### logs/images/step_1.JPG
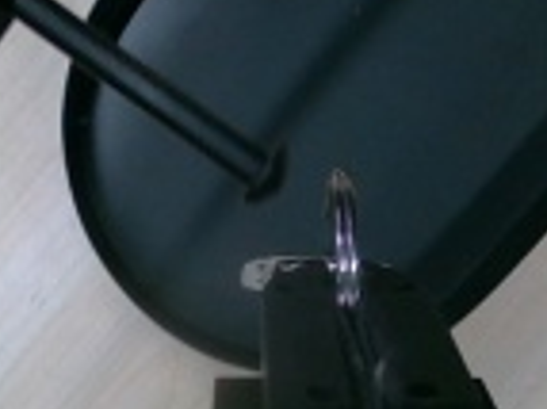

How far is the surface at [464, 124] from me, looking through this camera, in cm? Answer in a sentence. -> The camera is 28.9 cm from the surface at [464, 124].
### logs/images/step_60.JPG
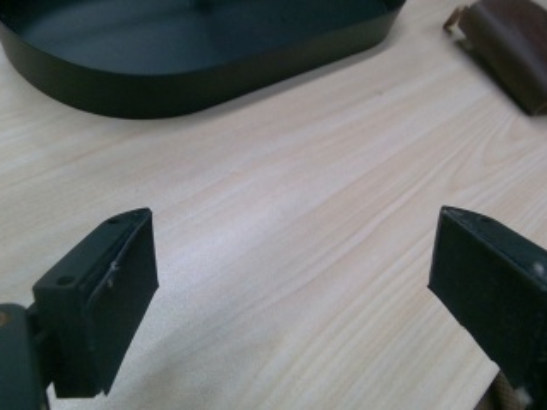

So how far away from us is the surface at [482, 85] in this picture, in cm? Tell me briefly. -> Depth: 28.9 cm.
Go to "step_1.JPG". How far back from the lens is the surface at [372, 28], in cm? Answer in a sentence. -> I'd estimate 28.6 cm.
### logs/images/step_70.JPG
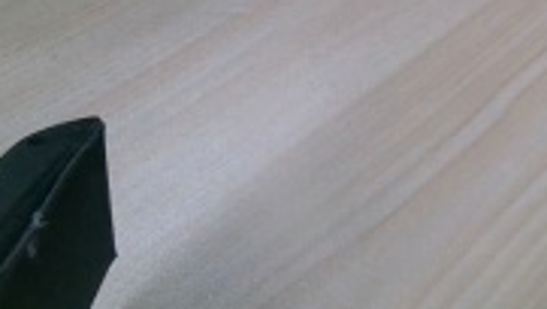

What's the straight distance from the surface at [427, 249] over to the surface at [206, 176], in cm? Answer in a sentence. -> I get 5.4 cm.
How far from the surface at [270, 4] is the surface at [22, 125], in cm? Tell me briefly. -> Looks like 7.1 cm.
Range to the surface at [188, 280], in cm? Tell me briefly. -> Maybe 14.3 cm.
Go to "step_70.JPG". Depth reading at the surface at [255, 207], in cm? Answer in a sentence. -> Its depth is about 15.2 cm.
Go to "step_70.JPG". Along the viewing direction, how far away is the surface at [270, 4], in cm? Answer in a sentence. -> Its depth is about 17.8 cm.
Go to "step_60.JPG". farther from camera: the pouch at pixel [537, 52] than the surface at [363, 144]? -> Yes.
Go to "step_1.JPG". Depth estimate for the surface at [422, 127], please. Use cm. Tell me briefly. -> About 28.8 cm.
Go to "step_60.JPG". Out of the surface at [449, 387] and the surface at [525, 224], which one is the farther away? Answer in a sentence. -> It's the surface at [525, 224].
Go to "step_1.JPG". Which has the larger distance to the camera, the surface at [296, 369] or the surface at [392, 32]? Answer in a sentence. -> The surface at [392, 32] is the more distant one.
